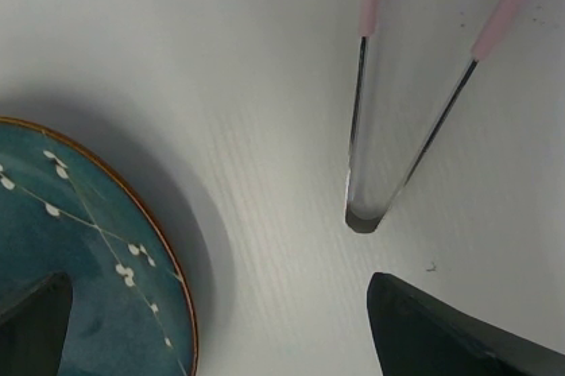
Input: Check: the round teal plate at column 0, row 202 lies to the left of the end effector?
Output: yes
Input: Robot self-check: advance 7 inches in gripper direction; still short of the round teal plate at column 0, row 202?
Output: no
